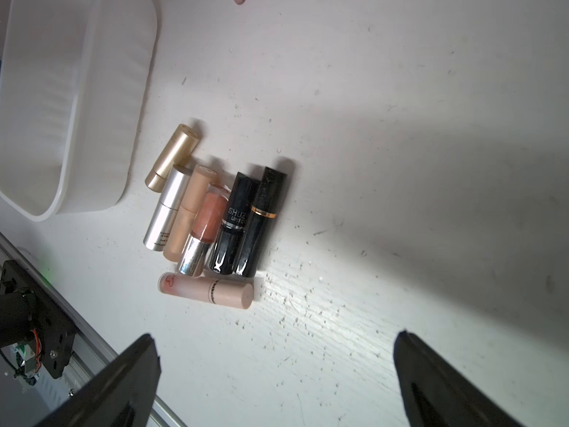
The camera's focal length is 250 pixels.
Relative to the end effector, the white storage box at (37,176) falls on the left.
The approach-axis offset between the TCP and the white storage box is 0.210 m.
